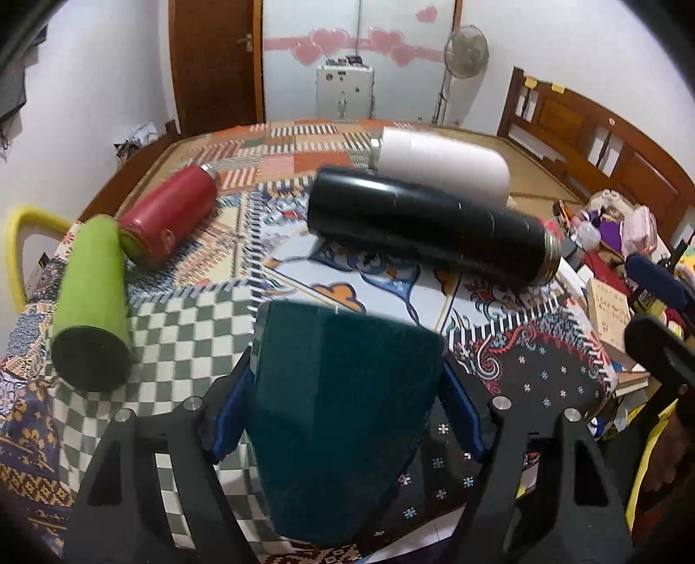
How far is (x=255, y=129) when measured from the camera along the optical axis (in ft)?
3.36

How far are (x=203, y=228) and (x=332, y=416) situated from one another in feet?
0.80

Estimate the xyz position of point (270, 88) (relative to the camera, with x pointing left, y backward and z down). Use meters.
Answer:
(0.570, -1.540, -1.418)

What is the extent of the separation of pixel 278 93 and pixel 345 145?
125.2 cm

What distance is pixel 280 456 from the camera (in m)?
0.07

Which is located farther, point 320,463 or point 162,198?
point 162,198

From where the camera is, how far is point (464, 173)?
206 mm

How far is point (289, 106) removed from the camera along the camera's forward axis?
1.69m

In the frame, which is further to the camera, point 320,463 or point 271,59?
point 271,59

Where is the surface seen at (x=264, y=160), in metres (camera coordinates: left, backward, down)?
(0.268, -0.772, -0.385)

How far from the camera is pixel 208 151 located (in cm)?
85.7

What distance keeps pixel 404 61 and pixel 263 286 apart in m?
2.20

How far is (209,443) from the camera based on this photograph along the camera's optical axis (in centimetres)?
5.7

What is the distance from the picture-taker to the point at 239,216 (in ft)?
0.85

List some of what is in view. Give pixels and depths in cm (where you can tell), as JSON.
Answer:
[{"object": "white cup", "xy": [443, 163], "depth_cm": 20.7}, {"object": "black flask", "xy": [430, 226], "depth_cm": 17.7}, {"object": "green cup", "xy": [91, 304]}, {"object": "yellow chair", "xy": [12, 249]}, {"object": "dark teal cup", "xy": [339, 417], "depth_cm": 7.5}, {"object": "red bottle", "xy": [170, 215], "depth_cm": 19.2}]

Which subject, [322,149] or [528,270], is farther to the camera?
[322,149]

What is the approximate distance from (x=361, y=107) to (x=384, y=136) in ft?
5.20

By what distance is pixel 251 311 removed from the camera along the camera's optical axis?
7.03 inches
